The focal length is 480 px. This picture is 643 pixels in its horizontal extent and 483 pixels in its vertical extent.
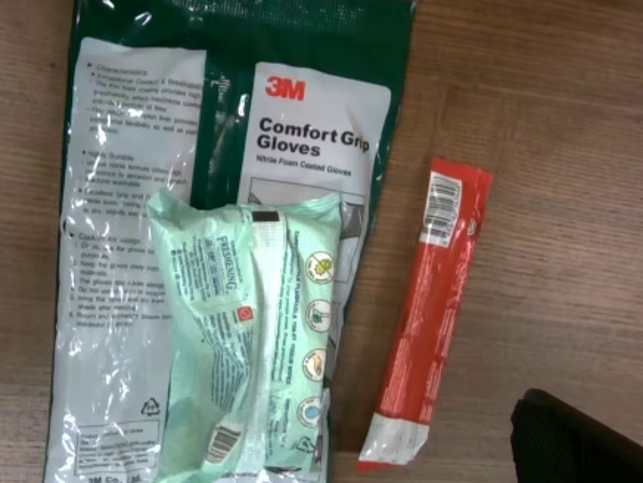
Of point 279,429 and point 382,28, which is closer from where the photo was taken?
point 279,429

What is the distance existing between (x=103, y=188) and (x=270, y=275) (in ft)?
0.24

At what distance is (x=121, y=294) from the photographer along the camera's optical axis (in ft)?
0.61

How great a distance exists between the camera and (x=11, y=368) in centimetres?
19.7

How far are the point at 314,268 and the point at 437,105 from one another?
101 mm

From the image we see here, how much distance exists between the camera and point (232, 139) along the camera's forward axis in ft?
0.64

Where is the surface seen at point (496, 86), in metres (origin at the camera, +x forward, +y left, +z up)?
(0.238, -0.081, 0.073)

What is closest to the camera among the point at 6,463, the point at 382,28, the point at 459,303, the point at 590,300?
the point at 6,463

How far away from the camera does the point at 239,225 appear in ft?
0.58

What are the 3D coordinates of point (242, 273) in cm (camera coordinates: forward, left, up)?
(17.6, 3.0, -1.2)

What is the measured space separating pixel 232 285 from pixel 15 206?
0.10 m

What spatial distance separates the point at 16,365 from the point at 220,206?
117 mm

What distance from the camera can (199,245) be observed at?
0.17 metres

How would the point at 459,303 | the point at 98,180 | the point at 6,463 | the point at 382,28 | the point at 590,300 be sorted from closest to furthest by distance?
the point at 6,463 < the point at 98,180 < the point at 382,28 < the point at 459,303 < the point at 590,300

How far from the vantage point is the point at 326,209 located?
20.2 cm

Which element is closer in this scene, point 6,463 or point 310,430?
point 6,463

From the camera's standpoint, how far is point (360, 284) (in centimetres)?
23.2

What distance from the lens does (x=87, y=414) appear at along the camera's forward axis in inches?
7.33

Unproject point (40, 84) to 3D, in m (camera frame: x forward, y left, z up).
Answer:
(0.189, 0.118, 0.066)

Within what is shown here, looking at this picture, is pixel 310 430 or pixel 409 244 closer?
pixel 310 430

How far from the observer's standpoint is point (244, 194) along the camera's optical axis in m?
0.20

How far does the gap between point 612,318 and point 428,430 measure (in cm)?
11.4

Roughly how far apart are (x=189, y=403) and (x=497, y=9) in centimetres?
22.3
